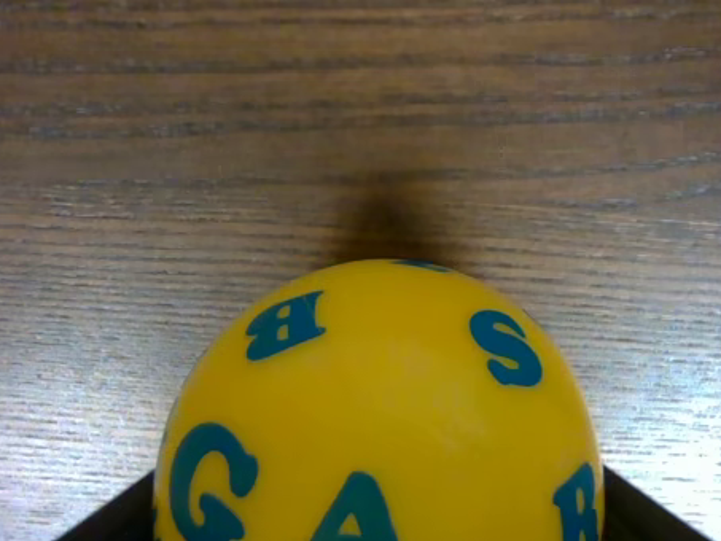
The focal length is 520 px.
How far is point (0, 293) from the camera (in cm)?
11.4
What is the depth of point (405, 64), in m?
0.10
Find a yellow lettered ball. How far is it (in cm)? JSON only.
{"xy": [379, 447], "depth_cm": 6.3}
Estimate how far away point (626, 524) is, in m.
0.07
